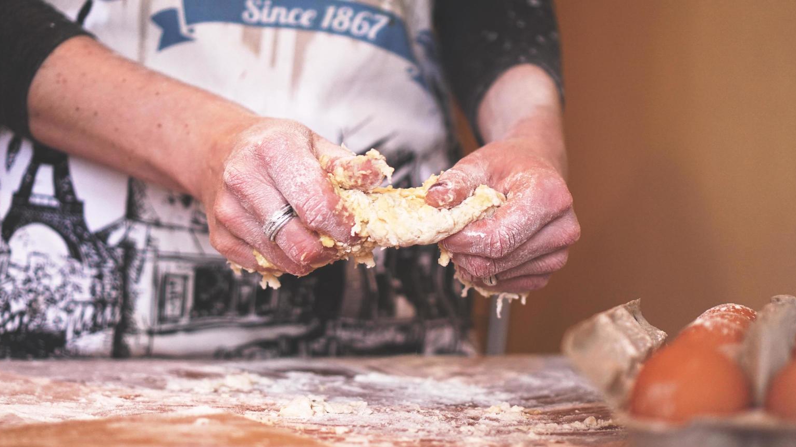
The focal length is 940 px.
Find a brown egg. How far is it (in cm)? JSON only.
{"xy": [689, 384], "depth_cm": 35.3}
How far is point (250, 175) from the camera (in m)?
0.504
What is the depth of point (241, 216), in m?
0.523
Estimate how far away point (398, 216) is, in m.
0.513
